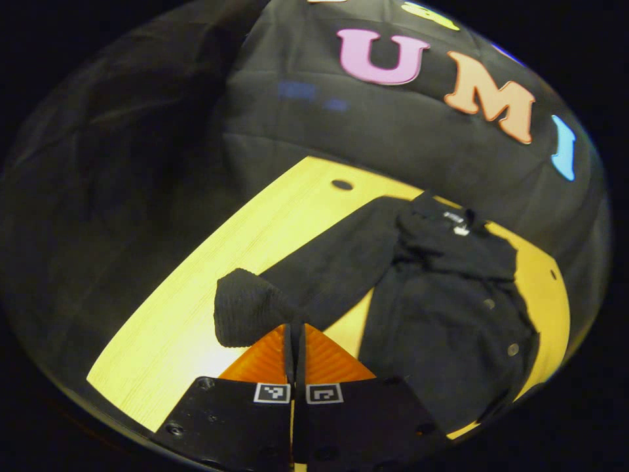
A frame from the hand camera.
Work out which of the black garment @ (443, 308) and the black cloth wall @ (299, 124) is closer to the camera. black garment
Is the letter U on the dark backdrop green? No, it's pink or light purple.
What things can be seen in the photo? A black garment on a yellowish table, a dark backdrop with colourful letters, and a gripper with orange fingers and black-and-white markers.
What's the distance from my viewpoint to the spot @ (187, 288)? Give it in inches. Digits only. 7.6
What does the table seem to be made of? Light-coloured wood or a wood-look board.
